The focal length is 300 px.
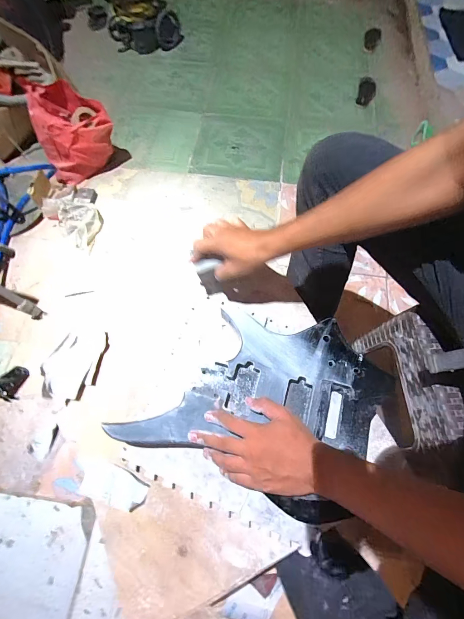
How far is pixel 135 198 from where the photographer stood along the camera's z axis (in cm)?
119.0

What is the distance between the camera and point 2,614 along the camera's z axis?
68.7cm

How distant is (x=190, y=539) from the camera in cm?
42.0

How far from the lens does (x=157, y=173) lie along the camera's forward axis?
1246 mm

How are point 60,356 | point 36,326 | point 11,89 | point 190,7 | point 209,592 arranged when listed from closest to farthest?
point 209,592, point 60,356, point 36,326, point 11,89, point 190,7

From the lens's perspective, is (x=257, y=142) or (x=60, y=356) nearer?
(x=60, y=356)

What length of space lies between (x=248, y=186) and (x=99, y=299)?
0.728 metres

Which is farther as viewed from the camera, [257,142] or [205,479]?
[257,142]

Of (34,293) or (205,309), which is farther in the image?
(34,293)

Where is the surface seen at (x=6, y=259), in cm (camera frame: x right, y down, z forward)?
(-80.0, -17.7, 105.7)

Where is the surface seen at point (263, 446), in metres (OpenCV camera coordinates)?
(0.040, 0.178, 0.387)

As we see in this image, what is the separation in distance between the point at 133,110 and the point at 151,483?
157.1cm

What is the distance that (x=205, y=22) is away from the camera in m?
1.654

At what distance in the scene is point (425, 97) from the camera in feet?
4.507

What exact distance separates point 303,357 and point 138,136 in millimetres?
1329

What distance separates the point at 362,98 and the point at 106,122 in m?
1.157

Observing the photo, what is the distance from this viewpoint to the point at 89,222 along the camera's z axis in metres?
1.074

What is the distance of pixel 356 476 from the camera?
1.048ft

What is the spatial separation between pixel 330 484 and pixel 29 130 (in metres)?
1.489

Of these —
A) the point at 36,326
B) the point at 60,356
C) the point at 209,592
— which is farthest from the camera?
the point at 36,326

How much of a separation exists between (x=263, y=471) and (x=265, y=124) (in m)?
1.437

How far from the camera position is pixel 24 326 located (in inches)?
38.17

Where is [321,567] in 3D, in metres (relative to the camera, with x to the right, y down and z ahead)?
(0.118, 0.339, 0.393)
